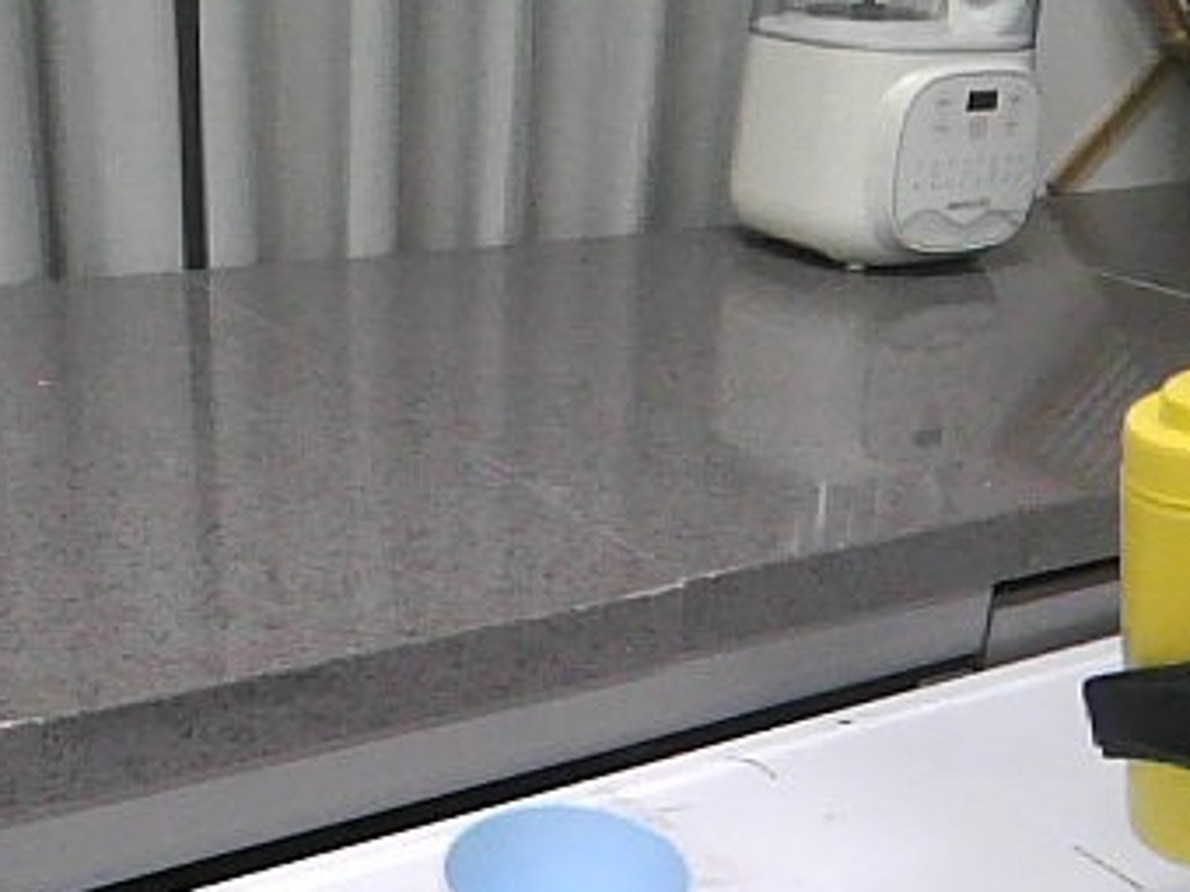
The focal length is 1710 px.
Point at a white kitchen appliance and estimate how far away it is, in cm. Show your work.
Position in the image: (890, 117)
Edges: (743, 74), (1033, 85)
Size in the image = √((1033 - 743)² + (85 - 74)²) = 290 px
Physical size ≈ 22.1 cm
Depth = focal length × physical size / size in the image = 1710 × 22.1 / 290 = 130.3 cm
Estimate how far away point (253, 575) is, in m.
0.768
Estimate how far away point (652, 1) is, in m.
1.360
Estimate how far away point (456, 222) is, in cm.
139.2
